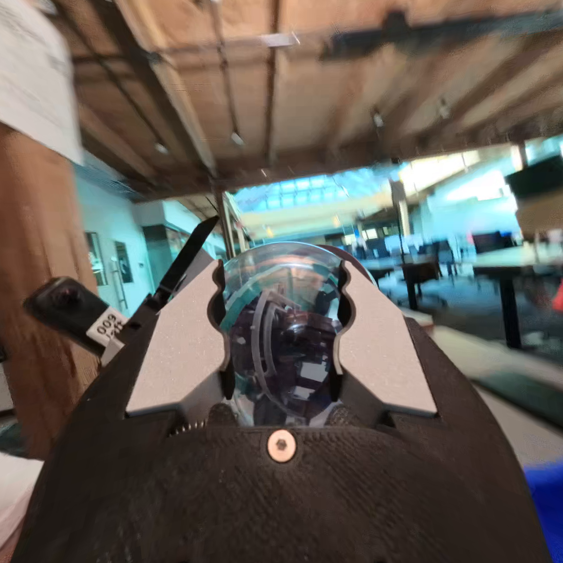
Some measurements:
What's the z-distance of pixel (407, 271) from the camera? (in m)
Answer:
About 3.373 metres.
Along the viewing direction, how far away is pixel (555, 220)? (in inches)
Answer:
About 53.2 inches.
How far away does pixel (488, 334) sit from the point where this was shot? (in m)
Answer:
About 2.275 metres.
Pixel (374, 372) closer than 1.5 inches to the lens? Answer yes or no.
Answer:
No.
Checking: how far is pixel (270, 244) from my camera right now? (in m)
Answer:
About 0.168 metres.
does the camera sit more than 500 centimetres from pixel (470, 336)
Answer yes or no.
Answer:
No.
